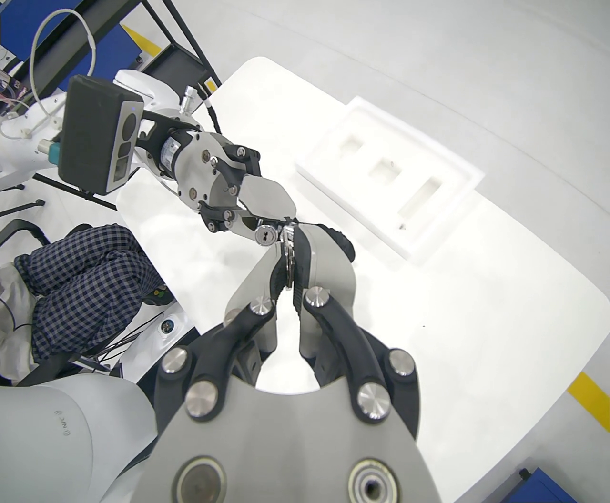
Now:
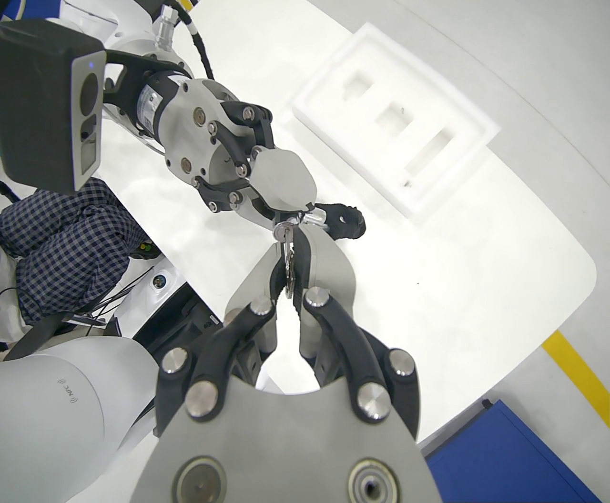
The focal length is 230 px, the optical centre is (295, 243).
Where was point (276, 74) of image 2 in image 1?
[283, 139]
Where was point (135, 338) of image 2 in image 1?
[138, 384]
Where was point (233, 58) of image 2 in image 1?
[248, 128]
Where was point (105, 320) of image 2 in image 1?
[109, 366]
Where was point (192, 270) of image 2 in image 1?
[200, 308]
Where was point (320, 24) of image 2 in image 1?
[320, 99]
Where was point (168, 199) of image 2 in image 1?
[184, 244]
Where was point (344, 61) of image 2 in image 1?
[339, 126]
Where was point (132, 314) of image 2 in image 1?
[137, 360]
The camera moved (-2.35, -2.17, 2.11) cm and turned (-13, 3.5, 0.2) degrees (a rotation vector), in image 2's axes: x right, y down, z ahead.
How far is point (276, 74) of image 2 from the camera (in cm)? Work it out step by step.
Same point in image 1: (283, 139)
Lens distortion: too large to triangulate
Depth by eye ≈ 45.3 cm
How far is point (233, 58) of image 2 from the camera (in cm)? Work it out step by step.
Same point in image 1: (248, 128)
Lens distortion: too large to triangulate
Depth by eye ≈ 46.9 cm
